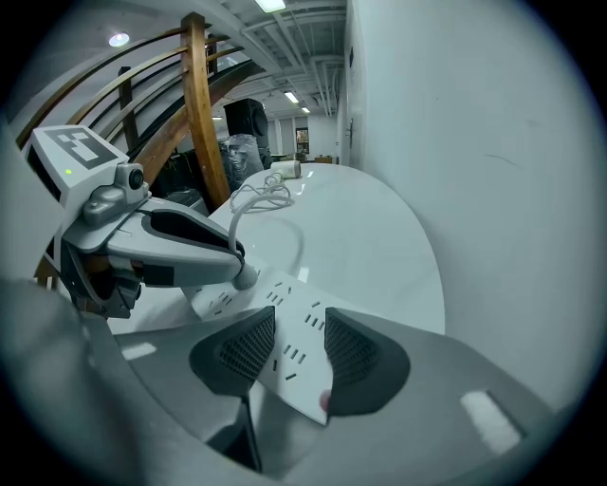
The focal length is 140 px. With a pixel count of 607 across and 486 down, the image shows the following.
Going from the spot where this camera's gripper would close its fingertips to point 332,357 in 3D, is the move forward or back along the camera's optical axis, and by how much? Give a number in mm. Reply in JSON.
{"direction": "back", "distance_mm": 23}

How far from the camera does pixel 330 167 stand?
2.302 ft

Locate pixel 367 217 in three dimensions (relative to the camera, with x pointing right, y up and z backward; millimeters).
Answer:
(135, 48, -283)

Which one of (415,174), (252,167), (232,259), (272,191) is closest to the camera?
(232,259)

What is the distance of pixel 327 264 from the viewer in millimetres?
196

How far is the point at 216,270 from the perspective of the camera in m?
0.097

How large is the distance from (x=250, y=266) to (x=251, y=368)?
99mm

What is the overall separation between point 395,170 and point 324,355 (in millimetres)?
497

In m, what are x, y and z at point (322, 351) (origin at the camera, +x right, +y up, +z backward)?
(0.015, -0.081, -0.090)

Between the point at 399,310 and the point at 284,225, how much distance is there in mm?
235

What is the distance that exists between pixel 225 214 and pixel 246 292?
286 millimetres

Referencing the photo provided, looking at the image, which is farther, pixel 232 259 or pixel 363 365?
pixel 232 259

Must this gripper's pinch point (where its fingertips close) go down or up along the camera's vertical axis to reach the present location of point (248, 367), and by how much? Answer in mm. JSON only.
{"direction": "down", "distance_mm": 25}

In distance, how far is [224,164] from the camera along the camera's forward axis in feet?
4.372

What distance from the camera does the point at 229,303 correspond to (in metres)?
0.126

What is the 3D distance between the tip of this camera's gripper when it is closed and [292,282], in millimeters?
38

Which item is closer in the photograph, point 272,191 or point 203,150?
point 272,191

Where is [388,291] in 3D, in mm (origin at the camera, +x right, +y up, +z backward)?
(103, -61, -152)

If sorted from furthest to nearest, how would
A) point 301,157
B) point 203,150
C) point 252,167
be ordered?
point 301,157 > point 252,167 > point 203,150

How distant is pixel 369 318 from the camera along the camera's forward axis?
0.077m

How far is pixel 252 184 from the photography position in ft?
1.835

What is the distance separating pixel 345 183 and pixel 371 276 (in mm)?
385

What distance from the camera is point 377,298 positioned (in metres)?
0.148

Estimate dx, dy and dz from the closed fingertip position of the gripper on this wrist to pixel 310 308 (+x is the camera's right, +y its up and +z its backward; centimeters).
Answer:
(1.4, -0.6, -1.2)

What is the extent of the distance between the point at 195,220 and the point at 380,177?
62.6 centimetres

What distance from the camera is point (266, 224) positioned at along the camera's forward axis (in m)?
0.293

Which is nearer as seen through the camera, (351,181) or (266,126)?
(351,181)
